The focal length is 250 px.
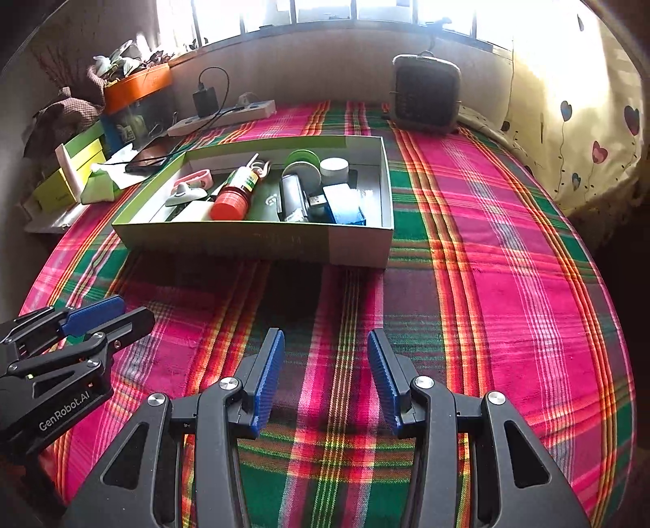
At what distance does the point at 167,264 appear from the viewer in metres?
0.181

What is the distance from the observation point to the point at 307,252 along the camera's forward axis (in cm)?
16.2

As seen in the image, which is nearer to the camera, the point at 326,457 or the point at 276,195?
the point at 326,457

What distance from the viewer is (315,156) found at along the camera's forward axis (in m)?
0.218

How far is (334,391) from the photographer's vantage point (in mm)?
117

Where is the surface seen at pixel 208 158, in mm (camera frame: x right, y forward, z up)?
(-144, 265, 143)

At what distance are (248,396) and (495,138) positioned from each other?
0.547 m

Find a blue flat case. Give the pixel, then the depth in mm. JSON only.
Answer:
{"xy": [345, 205], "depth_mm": 182}

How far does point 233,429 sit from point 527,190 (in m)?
0.373

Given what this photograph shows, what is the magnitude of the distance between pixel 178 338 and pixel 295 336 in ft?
0.258

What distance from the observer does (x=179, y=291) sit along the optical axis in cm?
16.3

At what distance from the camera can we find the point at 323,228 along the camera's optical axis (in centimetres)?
14.3

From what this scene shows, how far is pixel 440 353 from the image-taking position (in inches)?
4.90

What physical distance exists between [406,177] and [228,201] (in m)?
0.180

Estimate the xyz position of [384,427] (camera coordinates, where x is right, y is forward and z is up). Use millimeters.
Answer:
(30, 103, -75)

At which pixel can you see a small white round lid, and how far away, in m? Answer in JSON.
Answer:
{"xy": [333, 167], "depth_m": 0.215}

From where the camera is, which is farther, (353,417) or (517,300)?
(517,300)

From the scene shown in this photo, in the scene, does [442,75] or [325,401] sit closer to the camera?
[325,401]

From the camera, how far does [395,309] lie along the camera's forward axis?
0.145 metres
